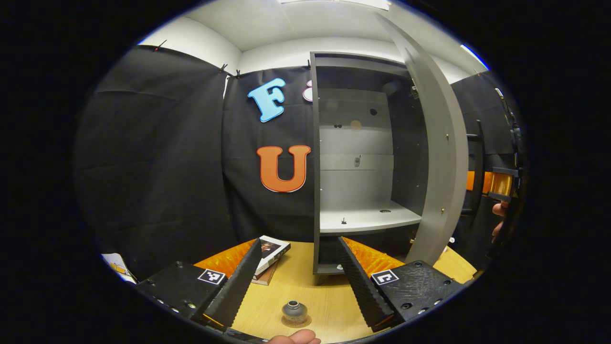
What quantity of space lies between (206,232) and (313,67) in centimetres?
103.4

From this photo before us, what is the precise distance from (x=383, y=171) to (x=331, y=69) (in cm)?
50.8

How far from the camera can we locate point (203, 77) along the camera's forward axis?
611 mm

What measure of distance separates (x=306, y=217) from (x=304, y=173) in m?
0.279

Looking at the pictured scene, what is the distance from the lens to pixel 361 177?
0.619 meters

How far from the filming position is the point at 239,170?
34.13 inches

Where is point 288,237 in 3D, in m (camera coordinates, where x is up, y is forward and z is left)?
(-0.448, 0.863, 0.099)

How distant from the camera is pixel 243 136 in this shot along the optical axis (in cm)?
86.4

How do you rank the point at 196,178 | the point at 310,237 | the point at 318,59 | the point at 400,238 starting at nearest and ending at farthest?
the point at 318,59 → the point at 400,238 → the point at 196,178 → the point at 310,237

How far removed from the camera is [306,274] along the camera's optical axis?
527 millimetres

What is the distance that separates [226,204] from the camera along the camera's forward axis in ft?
2.844

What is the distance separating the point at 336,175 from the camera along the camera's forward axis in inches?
24.81

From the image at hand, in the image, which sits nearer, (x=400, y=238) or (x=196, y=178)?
(x=400, y=238)

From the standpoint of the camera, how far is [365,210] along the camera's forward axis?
1.670 ft

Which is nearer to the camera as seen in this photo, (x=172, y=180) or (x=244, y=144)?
(x=172, y=180)

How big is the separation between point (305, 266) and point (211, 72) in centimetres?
139.9

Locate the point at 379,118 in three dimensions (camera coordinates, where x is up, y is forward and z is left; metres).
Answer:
(0.286, 0.595, -0.342)
